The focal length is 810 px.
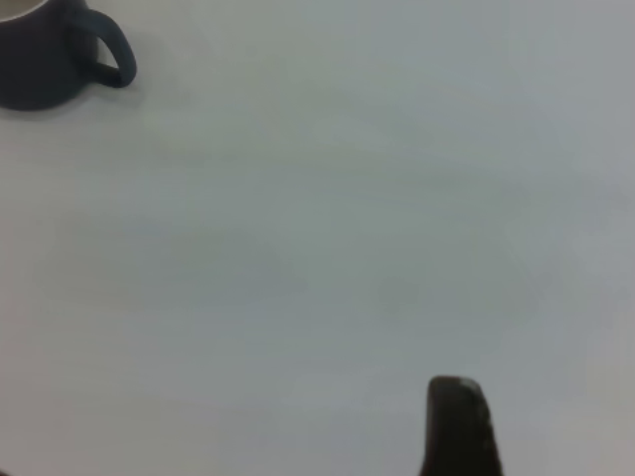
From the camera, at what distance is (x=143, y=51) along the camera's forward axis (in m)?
0.58

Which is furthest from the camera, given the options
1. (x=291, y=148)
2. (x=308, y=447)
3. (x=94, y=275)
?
(x=291, y=148)

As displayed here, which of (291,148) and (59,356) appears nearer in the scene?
(59,356)

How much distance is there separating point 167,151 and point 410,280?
18.4 centimetres

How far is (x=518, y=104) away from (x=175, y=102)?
240mm

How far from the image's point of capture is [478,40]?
592mm

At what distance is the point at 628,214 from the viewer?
0.53 meters

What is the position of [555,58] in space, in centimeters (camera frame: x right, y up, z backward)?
(17.3, 13.1, -58.7)

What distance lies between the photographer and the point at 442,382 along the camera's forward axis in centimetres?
47.7

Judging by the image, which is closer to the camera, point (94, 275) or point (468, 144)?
point (94, 275)

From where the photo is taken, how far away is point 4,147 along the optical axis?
543 mm

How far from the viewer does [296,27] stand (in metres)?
0.59

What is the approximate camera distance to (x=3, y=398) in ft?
1.54

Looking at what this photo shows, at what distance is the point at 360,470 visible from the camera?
456mm

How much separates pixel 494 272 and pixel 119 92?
0.927 ft

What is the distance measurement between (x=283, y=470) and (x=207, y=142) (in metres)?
0.22

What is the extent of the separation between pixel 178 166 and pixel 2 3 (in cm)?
16.3

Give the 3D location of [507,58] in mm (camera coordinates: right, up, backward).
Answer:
(138, 131, -586)

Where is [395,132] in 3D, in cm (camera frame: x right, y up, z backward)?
(5.4, 7.3, -55.6)

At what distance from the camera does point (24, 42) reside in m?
0.49

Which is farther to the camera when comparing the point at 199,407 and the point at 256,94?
the point at 256,94

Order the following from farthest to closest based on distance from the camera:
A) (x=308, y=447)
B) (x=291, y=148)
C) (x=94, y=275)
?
(x=291, y=148) > (x=94, y=275) > (x=308, y=447)

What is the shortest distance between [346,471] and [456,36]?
12.68 inches
